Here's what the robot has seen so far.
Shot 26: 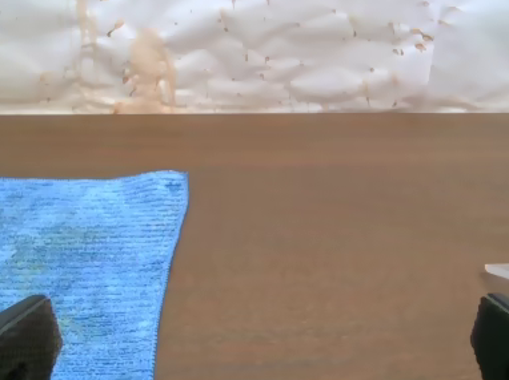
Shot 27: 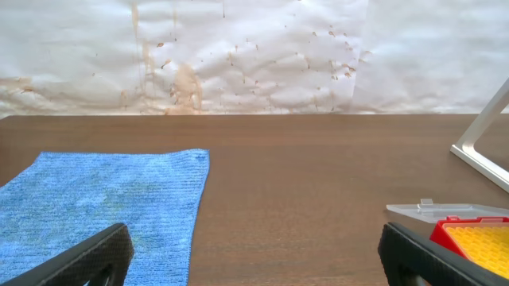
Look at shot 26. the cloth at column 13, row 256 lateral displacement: left by 213 mm
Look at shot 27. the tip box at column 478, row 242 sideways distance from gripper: right by 232 mm
